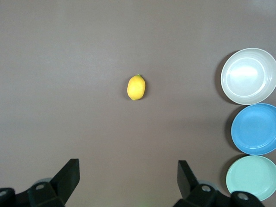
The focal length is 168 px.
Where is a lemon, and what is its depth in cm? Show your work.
Location: (136, 87)
Edge pixels: (136, 75), (136, 99)
Span in the image = 99 - 75 = 24 px
Real span ~ 8.8 cm
Depth = focal length * real span / span in the image = 168 * 8.8 / 24 = 61.6 cm
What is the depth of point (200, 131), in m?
0.645
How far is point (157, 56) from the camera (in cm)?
60.9
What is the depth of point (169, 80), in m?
0.620
